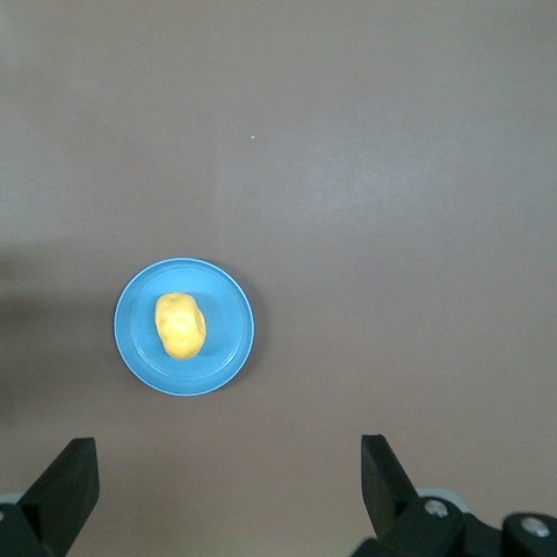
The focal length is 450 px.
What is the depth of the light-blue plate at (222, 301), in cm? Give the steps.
Physical span ≈ 19.9 cm
Opposite edges: (114, 326), (253, 326)
Apparent span = 253 - 114 = 139 px
Distance from the camera = focal length * physical span / apparent span = 450 * 19.9 / 139 = 64.4 cm
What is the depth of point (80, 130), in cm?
62.6
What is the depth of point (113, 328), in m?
0.657
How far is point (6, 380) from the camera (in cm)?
67.1
